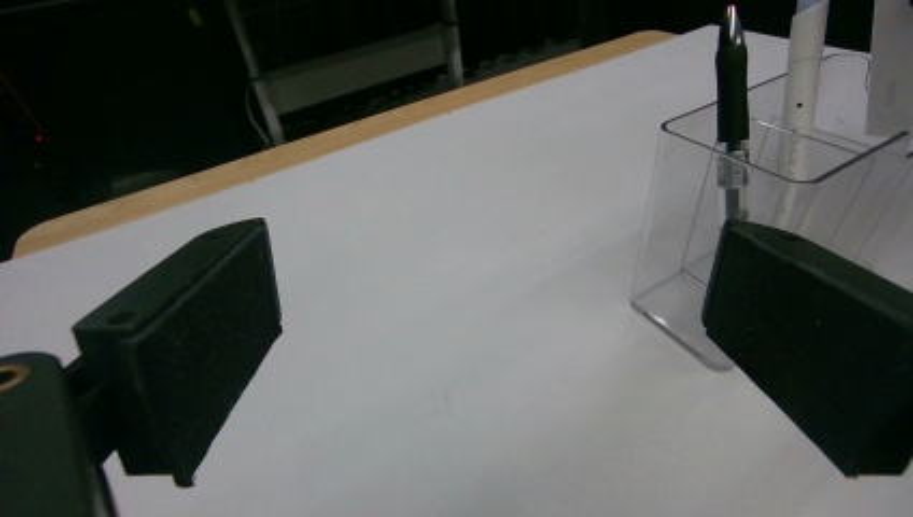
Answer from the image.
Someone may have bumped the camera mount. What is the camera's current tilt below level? 40°.
